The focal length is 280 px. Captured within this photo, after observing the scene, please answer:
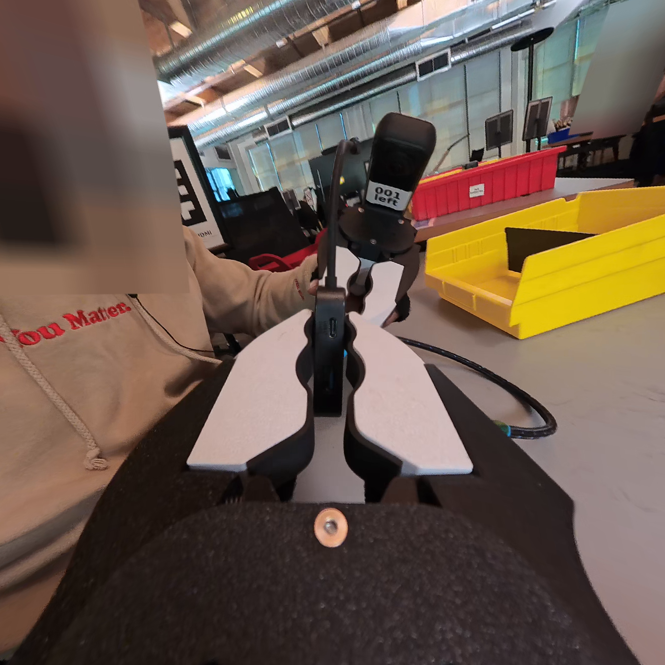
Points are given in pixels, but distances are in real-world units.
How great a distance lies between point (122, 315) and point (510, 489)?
0.376 meters

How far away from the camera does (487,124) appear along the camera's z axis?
2.953 m

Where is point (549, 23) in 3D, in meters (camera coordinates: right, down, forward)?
(3.596, -5.125, 4.631)

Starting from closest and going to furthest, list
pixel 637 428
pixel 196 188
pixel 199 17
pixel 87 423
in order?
pixel 637 428 < pixel 87 423 < pixel 196 188 < pixel 199 17

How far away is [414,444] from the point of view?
6.8 cm

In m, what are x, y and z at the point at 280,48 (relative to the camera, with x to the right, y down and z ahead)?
(-0.774, -4.188, 4.117)

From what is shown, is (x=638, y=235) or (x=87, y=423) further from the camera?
(x=638, y=235)

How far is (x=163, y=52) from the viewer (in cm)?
342.1

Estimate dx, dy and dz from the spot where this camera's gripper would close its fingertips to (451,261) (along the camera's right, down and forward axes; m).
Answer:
(0.204, -0.113, 0.335)

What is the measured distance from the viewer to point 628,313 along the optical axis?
0.321 m

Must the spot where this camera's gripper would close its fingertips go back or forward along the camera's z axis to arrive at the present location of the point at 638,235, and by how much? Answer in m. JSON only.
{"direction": "forward", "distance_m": 0.141}

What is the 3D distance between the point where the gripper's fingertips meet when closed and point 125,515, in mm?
108

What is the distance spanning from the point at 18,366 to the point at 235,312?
0.891 feet

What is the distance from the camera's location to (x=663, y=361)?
0.819 feet

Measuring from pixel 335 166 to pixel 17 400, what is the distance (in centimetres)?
30.8

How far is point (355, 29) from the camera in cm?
439.9

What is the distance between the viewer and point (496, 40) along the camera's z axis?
16.060ft

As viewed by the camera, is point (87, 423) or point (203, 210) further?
point (203, 210)

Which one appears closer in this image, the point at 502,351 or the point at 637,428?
the point at 637,428

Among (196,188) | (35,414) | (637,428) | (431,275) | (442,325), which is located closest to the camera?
(637,428)

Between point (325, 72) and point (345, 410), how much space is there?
6.171 meters

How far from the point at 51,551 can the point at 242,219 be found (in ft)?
3.876

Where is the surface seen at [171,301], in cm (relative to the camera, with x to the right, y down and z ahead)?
(-21.3, -4.1, 36.8)

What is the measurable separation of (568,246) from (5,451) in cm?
52.4

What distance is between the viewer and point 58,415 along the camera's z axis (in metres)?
0.248

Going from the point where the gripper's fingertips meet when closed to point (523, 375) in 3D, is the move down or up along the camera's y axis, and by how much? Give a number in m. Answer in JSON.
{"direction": "down", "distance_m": 0.051}

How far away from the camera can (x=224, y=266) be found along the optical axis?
1.536 ft
